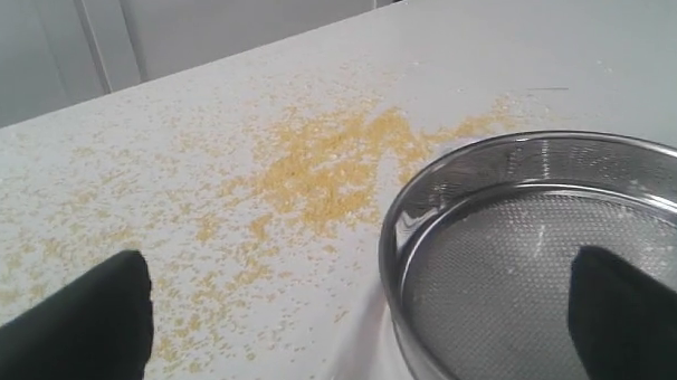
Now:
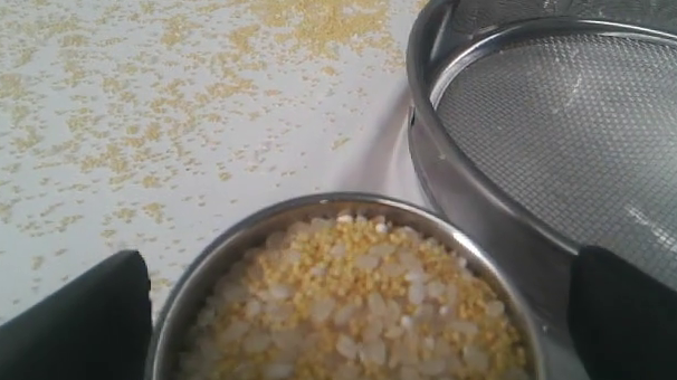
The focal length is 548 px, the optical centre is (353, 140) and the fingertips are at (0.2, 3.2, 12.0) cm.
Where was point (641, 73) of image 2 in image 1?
[580, 227]
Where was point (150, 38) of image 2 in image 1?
[188, 237]
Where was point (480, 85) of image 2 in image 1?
[449, 252]
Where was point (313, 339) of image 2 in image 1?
out of view
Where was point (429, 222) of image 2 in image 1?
out of view
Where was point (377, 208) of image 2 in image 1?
out of view
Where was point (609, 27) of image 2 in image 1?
[552, 188]
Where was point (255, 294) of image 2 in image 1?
out of view
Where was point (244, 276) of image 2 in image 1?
out of view
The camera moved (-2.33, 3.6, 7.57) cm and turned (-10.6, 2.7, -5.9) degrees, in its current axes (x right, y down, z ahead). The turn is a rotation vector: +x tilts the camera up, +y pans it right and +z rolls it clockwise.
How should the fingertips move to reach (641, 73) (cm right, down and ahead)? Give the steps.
Same point in image 1: (580, 227)
Lens distortion: small
With the camera's turn undone = (580, 227) rotated by (10.6, -2.7, 5.9) degrees = (542, 145)
Disparity in x = 542 - 641 = -99 px
Pixels from centre = 542 - 353 = 189 px
Depth = (focal length * move right - pixels from centre * move ahead) / disparity = (548 * (-2.33) - 189 * 7.57) / (-99) = (-1276.84 - 1430.73) / (-99) = -2707.57 / (-99) = 27.3 cm
Right of the camera ~ 14.1 cm
Down from the camera ~ -3.3 cm
From the fingertips = (right, down, depth) - fingertips = (14.1, -3.3, 27.3) - (0.2, 3.2, 12.0) = (13.9, -6.5, 15.3) cm
Between the fingers? no
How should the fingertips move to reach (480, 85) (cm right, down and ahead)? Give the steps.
Same point in image 1: (449, 252)
Lens distortion: small
With the camera's turn undone = (449, 252) rotated by (10.6, -2.7, 5.9) degrees = (414, 157)
Disparity in y = 157 - 85 = 72 px
Pixels from centre = 157 - 140 = 17 px
Depth = (focal length * move down - pixels from centre * move ahead) / disparity = (548 * 3.6 - 17 * 7.57) / 72 = (1972.8 - 128.69) / 72 = 1844.11 / 72 = 25.6 cm
Right of the camera = (x - centre x) * depth / focal length = (480 - 353) * 25.6 / 548 = 5.9 cm
Down from the camera = (y - centre y) * depth / focal length = (85 - 140) * 25.6 / 548 = -2.6 cm
From the fingertips = (right, down, depth) - fingertips = (5.9, -2.6, 25.6) - (0.2, 3.2, 12.0) = (5.7, -5.8, 13.6) cm
Between the fingers? no
